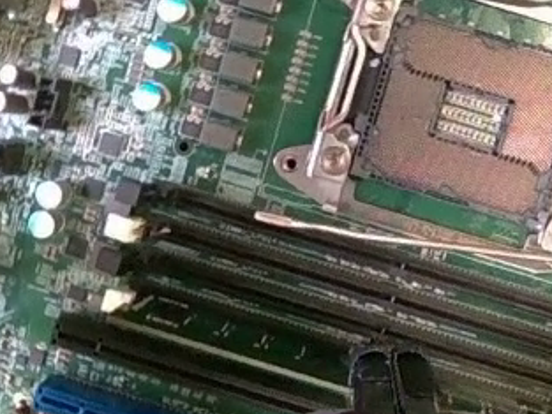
**need distance the spot at (27,340) to the spot at (385,358)
Answer in cm.**
roughly 13 cm

**Check whether the distance from the camera to the spot at (60,120) is below 52 cm. Yes or no?**
yes

**Please report the distance between the lens and the spot at (173,310). Answer in cm.**
roughly 20 cm

**Can you tell if the spot at (385,358) is closer to the camera than the spot at (27,340)? Yes or no?**
yes

